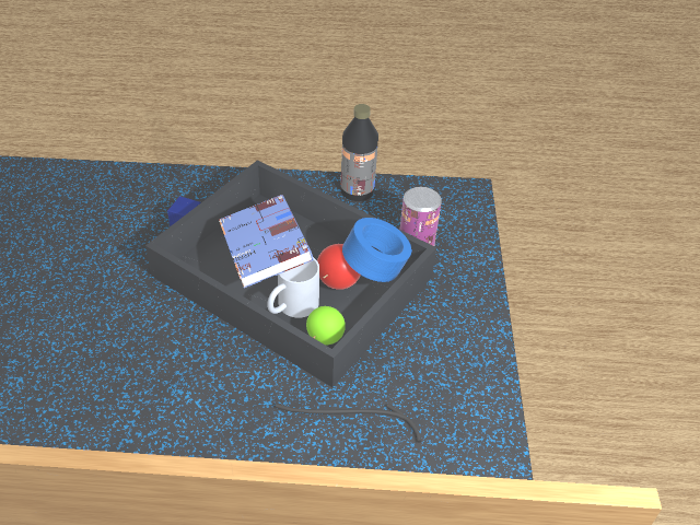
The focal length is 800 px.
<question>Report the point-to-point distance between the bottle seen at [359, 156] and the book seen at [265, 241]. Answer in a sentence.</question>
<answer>It's about 0.28m.</answer>
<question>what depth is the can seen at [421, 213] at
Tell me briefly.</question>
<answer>Close to 1.38m.</answer>
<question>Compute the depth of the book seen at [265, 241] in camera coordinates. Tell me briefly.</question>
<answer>1.33m from the camera.</answer>
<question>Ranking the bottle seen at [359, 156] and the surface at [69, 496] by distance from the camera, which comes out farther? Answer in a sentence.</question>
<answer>My answer is the bottle seen at [359, 156].</answer>
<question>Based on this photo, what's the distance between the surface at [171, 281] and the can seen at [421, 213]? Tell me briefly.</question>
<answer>Around 0.45m, point to point.</answer>
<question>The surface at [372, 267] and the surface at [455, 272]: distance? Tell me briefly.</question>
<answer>Looks like 0.20m.</answer>
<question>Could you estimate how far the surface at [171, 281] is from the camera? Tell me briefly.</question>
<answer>1.37m from the camera.</answer>
